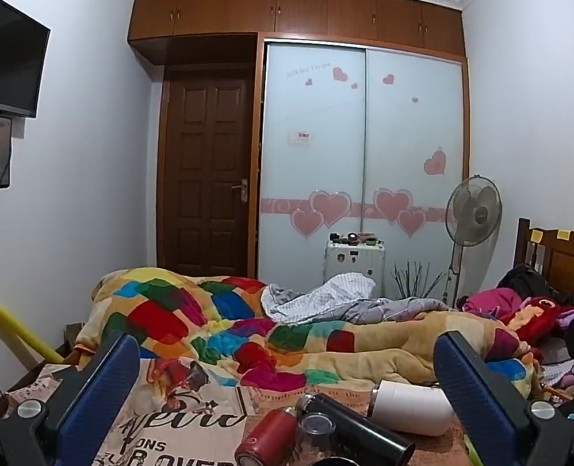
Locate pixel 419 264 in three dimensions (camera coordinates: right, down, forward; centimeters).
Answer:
(95.3, 22.2, 241.7)

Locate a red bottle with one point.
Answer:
(261, 445)

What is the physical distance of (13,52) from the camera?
981 millimetres

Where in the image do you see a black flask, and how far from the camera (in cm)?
(358, 430), 45.6 cm

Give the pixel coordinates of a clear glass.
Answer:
(316, 430)

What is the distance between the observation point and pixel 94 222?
206.1cm

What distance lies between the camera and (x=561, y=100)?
1256 mm

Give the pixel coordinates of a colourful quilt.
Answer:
(257,324)

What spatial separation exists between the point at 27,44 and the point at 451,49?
270.7cm

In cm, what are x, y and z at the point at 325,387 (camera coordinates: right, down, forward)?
(8.9, 35.5, 75.5)

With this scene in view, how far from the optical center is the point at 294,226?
95.59 inches

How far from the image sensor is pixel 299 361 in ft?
3.039

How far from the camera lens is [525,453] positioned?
0.063 metres

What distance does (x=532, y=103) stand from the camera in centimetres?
150.4

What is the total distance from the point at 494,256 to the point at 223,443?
2.075 m

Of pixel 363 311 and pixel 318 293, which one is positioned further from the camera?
pixel 318 293

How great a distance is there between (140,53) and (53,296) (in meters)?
2.035

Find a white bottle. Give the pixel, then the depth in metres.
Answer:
(413, 407), 0.486 metres

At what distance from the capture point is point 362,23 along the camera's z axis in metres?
2.197

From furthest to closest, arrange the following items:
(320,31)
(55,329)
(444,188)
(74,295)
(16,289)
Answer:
(444,188) → (320,31) → (74,295) → (55,329) → (16,289)

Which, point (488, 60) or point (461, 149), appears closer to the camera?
point (488, 60)

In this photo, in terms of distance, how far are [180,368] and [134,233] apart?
2264 millimetres
